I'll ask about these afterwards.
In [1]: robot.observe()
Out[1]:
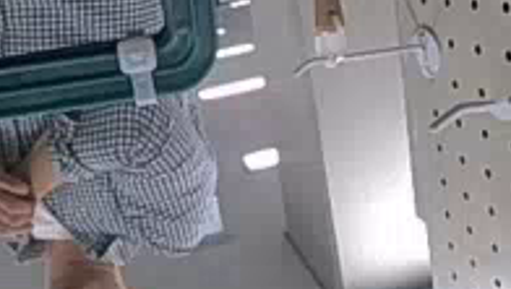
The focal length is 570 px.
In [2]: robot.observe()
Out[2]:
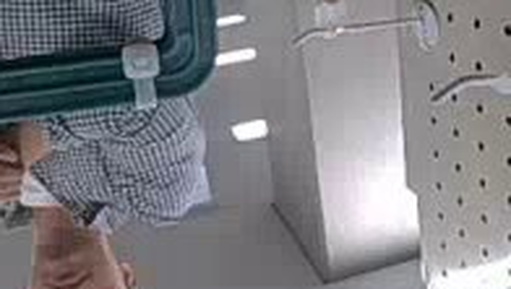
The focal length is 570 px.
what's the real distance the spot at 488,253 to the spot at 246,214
Approx. 290 cm
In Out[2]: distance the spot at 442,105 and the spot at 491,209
Approx. 8 cm
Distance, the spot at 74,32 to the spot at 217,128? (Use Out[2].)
Approx. 295 cm
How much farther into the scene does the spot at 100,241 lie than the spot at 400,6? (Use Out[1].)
Approx. 31 cm
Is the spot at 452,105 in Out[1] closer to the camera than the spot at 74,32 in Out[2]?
Yes
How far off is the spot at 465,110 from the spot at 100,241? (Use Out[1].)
Approx. 61 cm
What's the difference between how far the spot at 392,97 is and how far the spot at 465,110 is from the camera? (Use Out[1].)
Approx. 207 cm
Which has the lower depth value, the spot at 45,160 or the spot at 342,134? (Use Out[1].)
The spot at 45,160
